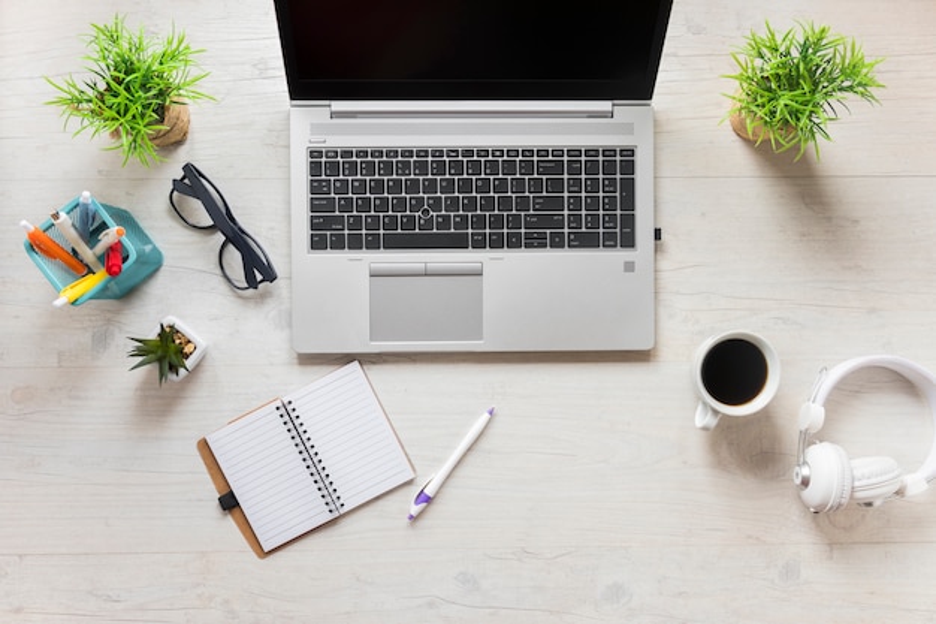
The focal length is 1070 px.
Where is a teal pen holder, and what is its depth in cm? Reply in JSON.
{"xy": [130, 244], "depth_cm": 101.7}
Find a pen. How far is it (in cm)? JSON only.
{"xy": [447, 467], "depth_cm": 107.2}
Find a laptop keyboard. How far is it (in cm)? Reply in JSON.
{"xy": [470, 198], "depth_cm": 106.3}
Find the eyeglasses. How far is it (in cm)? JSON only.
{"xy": [223, 223], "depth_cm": 105.8}
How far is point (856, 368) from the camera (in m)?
1.058
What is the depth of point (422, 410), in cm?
108.3
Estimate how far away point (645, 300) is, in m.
1.068
